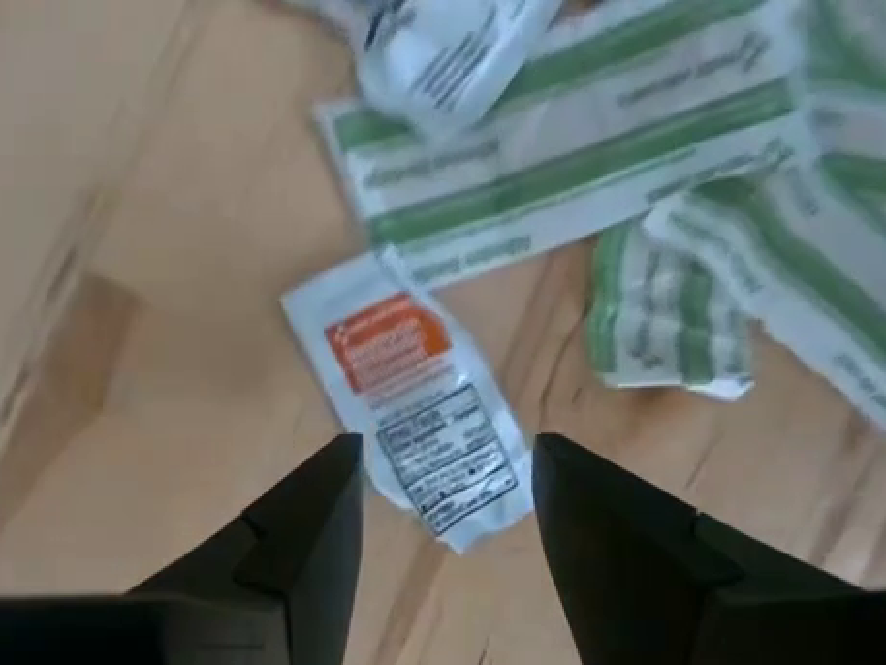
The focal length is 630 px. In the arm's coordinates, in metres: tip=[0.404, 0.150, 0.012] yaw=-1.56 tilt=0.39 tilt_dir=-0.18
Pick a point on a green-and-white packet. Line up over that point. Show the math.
Green-and-white packet: pixel (646, 107)
Where the gripper would land: (445, 443)
Gap right in the picture ≈ 0.040 m
Gap up in the picture ≈ 0.067 m
Picture right, in the arm's axes = (cos(yaw), sin(yaw)) = (cos(-1.56), sin(-1.56)) = (0.011, -1.000)
Picture up, in the arm's axes = (-sin(yaw), cos(yaw)) = (1.000, 0.011)
Move = gap right · picture right + gap up · picture up = 0.040 · (0.011, -1.000) + 0.067 · (1.000, 0.011) = (0.067, -0.039) m
Goal = tip + move = (0.404, 0.150) + (0.067, -0.039) = (0.471, 0.111) m
Length of the move = √(0.067² + (-0.039)²) = 0.078 m
Lined up before the move (within 0.02 m)? 0.078 ≥ 0.02, so no
